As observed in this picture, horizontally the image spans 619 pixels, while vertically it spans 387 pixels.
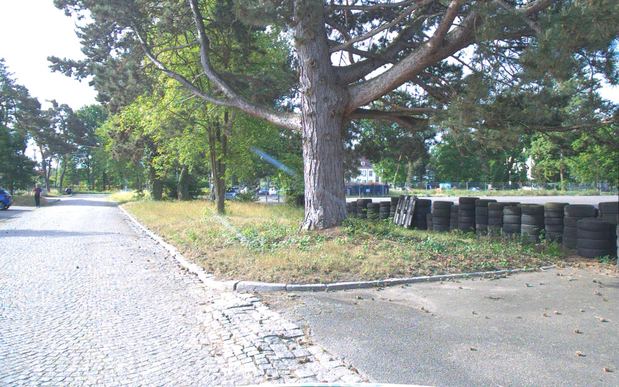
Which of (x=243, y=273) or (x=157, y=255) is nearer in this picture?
(x=243, y=273)

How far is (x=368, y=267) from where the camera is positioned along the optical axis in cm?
850

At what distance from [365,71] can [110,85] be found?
29.5 feet

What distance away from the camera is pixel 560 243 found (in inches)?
503

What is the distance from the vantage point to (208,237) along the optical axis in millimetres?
13498

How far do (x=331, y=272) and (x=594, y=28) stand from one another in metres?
4.99

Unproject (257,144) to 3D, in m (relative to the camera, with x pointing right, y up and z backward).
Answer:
(-2.81, 2.16, -25.65)

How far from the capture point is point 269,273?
8.13m

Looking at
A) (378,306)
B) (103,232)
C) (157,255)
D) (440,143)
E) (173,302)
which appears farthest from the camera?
(103,232)

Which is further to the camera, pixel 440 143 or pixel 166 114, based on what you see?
pixel 166 114

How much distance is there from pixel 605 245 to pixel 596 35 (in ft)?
23.7

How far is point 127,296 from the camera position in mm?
7490

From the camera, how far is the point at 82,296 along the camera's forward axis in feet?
24.4

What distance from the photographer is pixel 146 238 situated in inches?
648

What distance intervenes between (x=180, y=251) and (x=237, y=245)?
1933mm

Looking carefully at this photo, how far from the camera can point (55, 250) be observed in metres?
12.8

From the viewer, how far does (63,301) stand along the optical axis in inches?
277

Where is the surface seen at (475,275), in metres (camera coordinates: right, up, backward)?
(2.65, -1.34, -8.59)

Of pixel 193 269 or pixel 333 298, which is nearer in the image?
pixel 333 298

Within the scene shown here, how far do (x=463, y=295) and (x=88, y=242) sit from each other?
37.3 ft

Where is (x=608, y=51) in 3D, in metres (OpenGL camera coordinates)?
(3.25, 1.47, -5.76)

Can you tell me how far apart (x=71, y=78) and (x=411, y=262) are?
34401 millimetres

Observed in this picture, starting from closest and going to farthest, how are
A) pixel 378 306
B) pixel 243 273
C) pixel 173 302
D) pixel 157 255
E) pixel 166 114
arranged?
1. pixel 378 306
2. pixel 173 302
3. pixel 243 273
4. pixel 157 255
5. pixel 166 114
